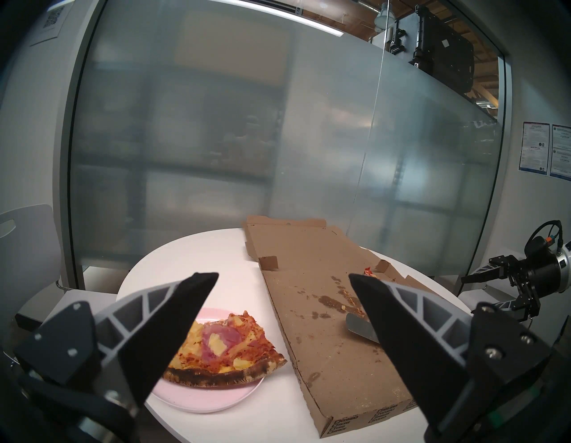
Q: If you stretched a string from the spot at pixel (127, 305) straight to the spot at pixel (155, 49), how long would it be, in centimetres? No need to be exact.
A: It's about 110 centimetres.
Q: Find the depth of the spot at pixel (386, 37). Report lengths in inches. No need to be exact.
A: I'd say 51 inches.
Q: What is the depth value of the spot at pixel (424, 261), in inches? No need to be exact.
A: The camera is 55 inches from the spot at pixel (424, 261).
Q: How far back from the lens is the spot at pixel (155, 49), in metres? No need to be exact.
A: It's roughly 0.74 metres from the lens.
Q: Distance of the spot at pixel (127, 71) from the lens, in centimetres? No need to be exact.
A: 73 centimetres from the camera.
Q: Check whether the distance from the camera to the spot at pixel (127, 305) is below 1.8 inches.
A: No
